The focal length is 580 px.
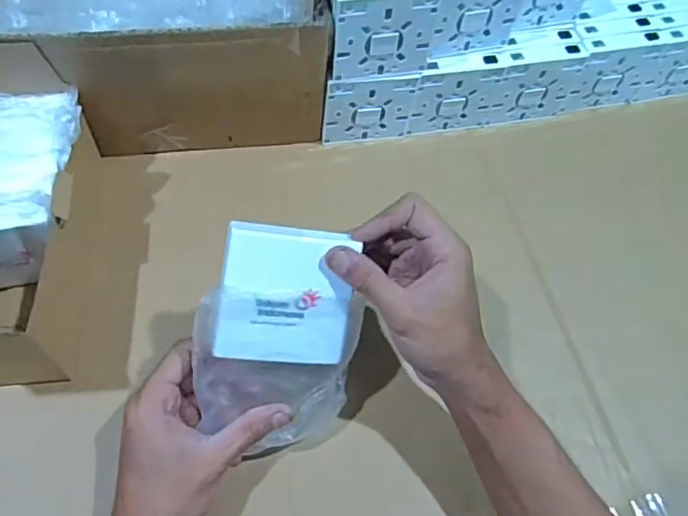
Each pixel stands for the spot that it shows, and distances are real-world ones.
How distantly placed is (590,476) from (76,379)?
39.9 cm

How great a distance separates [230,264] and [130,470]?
0.462ft

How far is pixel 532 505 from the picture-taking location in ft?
1.214

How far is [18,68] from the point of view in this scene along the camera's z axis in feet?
1.609

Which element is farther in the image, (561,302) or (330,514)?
(561,302)

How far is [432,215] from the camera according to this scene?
0.373m

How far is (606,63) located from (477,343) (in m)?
0.364

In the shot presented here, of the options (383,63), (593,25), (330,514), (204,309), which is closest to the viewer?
(204,309)

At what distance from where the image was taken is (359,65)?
1.615ft

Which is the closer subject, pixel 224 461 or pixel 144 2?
pixel 224 461

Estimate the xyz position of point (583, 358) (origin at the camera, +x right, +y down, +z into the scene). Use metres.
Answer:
(0.196, 0.081, 0.492)

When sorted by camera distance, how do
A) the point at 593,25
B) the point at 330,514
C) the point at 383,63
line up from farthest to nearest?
the point at 593,25, the point at 383,63, the point at 330,514

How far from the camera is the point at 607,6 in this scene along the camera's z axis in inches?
23.01

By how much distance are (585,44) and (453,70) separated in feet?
0.457

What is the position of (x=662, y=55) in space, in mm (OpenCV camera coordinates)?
(321, -206, 578)

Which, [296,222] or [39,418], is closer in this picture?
[39,418]

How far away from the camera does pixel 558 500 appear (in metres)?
0.366

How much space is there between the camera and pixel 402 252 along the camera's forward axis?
39.9 centimetres

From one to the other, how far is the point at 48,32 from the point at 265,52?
0.550ft

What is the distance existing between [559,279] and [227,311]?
31.7 cm

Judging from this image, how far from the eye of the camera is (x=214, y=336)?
0.366 metres

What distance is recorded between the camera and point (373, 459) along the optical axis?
43.9 cm

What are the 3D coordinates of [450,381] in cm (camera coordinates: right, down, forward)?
(6.5, 7.5, 37.0)
